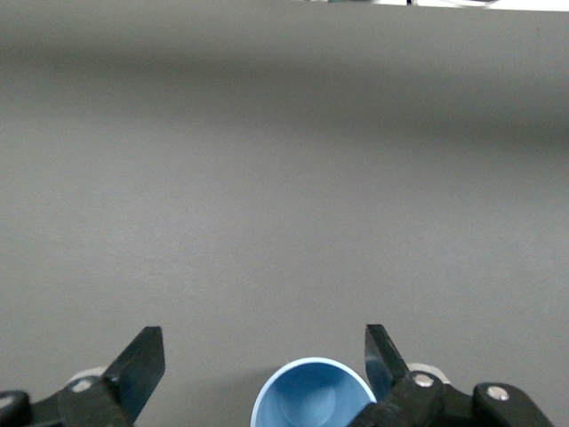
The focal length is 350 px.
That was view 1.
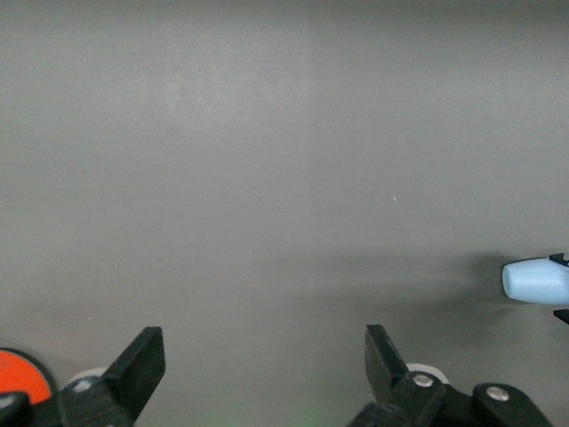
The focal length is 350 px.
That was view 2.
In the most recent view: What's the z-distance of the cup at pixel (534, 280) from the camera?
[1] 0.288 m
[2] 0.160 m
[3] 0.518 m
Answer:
[3] 0.518 m
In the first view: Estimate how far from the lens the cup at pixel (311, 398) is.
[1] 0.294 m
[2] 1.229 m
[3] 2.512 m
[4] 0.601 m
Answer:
[1] 0.294 m
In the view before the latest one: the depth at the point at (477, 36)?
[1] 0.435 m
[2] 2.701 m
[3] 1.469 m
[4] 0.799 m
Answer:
[1] 0.435 m
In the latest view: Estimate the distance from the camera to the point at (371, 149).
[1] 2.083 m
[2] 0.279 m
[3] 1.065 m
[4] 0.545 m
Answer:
[4] 0.545 m
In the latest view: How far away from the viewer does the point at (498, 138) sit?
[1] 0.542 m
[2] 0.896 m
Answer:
[1] 0.542 m
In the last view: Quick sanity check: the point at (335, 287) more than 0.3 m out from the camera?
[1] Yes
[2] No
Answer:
[1] Yes
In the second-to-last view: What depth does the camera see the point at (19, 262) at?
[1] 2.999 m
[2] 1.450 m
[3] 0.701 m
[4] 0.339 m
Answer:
[4] 0.339 m
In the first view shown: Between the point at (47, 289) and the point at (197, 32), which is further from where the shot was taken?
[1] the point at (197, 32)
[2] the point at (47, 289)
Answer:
[1] the point at (197, 32)
